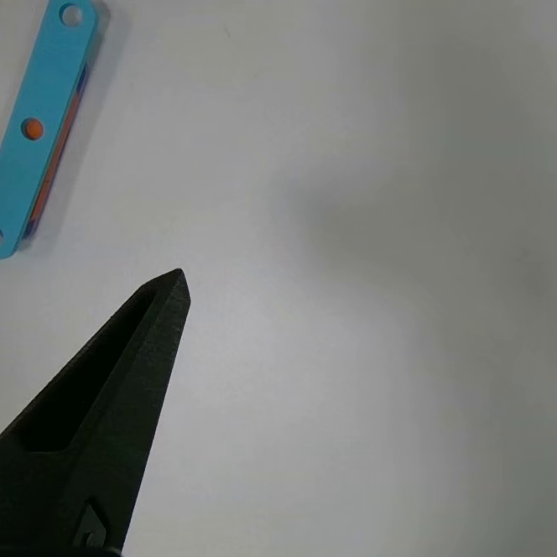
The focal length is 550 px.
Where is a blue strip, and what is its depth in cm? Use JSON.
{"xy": [63, 40], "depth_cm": 22.9}
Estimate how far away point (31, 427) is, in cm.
8.1
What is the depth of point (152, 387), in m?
0.104
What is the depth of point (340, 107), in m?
0.252
